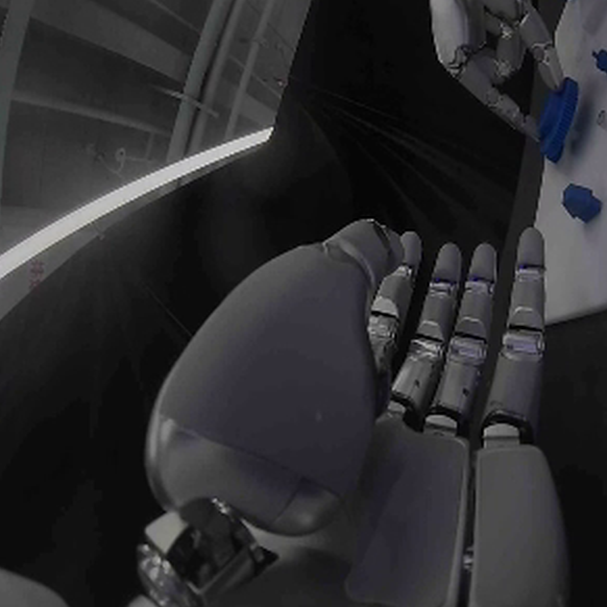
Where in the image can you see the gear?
(560, 119)

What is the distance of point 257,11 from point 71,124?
7.310ft

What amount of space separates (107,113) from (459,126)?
2541 millimetres

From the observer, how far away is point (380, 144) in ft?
3.928

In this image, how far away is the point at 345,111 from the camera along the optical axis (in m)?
1.338

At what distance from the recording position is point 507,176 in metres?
1.001

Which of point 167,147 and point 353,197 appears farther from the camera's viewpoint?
point 167,147

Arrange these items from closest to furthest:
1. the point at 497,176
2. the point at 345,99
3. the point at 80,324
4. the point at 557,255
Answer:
the point at 557,255 < the point at 80,324 < the point at 497,176 < the point at 345,99

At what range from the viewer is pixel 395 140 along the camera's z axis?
1.199m

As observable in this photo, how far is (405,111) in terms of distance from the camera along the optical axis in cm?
119.5

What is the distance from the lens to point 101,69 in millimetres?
1567

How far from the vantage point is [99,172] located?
200.5cm

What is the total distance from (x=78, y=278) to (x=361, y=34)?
158.3 centimetres

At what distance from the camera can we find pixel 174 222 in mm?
965

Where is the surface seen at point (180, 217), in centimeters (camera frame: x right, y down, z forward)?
(-46.1, -24.2, 98.3)

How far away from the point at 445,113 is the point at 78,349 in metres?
1.574

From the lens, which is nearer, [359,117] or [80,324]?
[80,324]

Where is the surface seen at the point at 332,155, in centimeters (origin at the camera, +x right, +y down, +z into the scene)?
(13.3, -54.2, 121.7)
